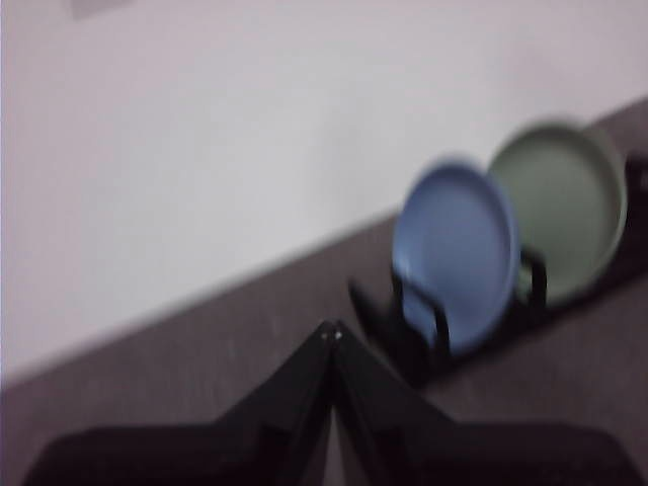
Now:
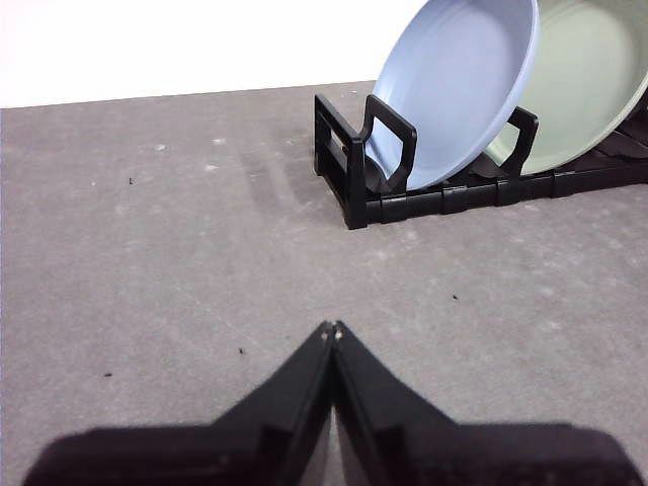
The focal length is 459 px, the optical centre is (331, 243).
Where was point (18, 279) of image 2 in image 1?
out of view
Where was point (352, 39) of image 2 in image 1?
[360, 198]
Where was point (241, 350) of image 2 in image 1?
out of view
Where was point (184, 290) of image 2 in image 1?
out of view
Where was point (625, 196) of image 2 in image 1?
out of view
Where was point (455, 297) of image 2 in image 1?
hidden
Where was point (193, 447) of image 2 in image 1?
on the gripper
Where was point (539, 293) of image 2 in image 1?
hidden
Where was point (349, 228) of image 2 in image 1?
hidden
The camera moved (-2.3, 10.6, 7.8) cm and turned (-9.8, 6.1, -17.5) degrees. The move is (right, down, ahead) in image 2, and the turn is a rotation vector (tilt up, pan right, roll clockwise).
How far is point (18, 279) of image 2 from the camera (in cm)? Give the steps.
Match in image 1: out of view, so can't triangulate
Depth by eye ≈ 32.1 cm
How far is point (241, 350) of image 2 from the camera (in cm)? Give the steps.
Match in image 1: out of view, so can't triangulate
Depth by eye ≈ 27.1 cm
